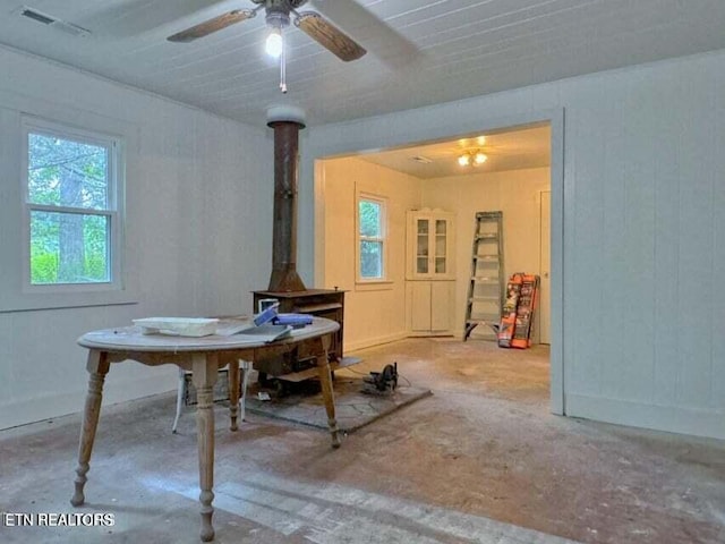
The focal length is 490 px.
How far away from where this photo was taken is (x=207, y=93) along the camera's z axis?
12.6ft

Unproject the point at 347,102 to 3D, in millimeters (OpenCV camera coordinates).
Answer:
(-126, -1392, 4047)

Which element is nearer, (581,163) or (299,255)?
(581,163)

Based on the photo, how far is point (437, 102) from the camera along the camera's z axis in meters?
4.02

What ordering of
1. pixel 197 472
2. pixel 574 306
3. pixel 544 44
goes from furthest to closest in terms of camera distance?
1. pixel 574 306
2. pixel 544 44
3. pixel 197 472

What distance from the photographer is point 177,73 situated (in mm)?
3447

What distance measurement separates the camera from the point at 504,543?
1871 millimetres

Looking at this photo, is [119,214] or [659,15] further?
[119,214]

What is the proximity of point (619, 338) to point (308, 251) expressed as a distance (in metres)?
2.83

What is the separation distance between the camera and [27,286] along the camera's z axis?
321cm

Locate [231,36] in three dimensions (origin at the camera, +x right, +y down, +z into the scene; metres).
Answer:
(-0.76, -1.36, 2.86)

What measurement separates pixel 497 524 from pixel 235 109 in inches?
146

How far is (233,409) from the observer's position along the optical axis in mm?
3154

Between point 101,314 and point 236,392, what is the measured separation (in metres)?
1.28

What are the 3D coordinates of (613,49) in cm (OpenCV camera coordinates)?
(154, -136, 301)

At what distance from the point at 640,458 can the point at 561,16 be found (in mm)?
2441

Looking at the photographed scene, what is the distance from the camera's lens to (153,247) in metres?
3.94

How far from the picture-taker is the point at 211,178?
4387 mm

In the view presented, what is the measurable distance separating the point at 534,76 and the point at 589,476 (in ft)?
8.52

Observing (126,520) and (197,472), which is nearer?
(126,520)

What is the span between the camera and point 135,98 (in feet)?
12.5

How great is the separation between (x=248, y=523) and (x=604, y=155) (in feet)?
10.2

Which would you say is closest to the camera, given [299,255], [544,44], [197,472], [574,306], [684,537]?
[684,537]
